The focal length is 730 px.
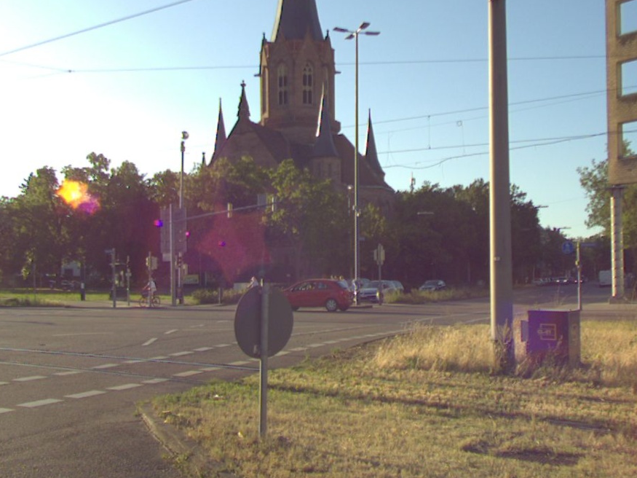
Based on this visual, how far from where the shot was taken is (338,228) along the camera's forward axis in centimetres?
7208

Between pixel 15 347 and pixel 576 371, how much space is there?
11.0m

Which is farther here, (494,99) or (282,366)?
(282,366)

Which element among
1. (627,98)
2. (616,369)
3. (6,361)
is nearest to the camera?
(616,369)

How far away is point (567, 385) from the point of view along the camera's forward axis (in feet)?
29.4

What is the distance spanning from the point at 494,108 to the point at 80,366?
24.4 ft

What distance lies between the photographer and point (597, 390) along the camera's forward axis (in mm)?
8678

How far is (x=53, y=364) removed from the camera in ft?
39.1

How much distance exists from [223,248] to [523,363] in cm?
6801

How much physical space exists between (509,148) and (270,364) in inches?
193

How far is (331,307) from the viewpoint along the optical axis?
32563mm

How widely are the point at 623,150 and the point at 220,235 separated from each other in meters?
42.5

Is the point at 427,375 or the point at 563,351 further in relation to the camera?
the point at 427,375

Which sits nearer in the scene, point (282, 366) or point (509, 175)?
point (509, 175)

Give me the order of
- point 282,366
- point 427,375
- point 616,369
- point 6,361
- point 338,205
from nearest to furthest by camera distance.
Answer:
point 616,369 → point 427,375 → point 282,366 → point 6,361 → point 338,205

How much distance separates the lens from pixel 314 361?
11.8 metres

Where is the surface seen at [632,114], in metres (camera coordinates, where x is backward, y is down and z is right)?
(-42.98, -6.94, 18.05)

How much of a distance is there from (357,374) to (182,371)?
2.71m

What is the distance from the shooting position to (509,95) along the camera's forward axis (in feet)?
33.9

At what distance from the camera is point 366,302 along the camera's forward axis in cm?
3251

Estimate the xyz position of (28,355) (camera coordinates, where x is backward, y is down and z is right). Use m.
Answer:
(-13.36, 2.12, -5.46)

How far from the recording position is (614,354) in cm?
1157

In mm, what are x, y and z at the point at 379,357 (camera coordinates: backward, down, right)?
(-11953, 1896, 993)
